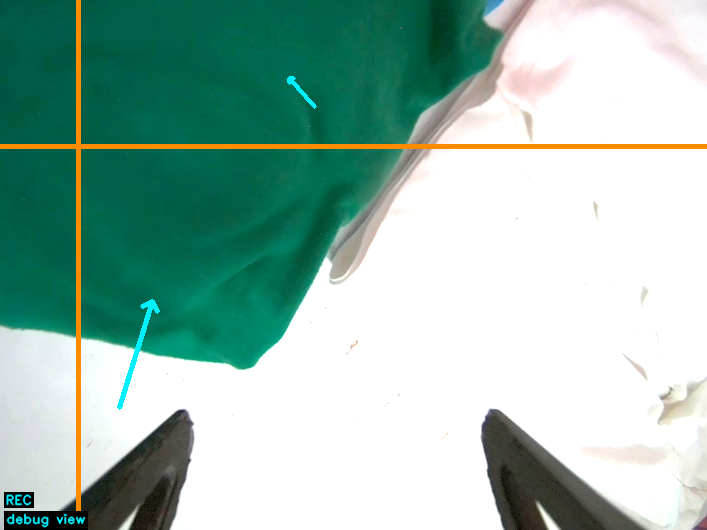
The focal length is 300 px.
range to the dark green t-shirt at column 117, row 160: 78 mm
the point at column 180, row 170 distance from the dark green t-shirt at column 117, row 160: 16 mm
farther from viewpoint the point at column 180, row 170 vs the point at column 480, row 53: the point at column 480, row 53
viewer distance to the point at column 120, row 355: 138 mm
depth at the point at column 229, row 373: 160 mm
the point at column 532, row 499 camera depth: 78 mm
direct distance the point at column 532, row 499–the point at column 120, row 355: 170 mm
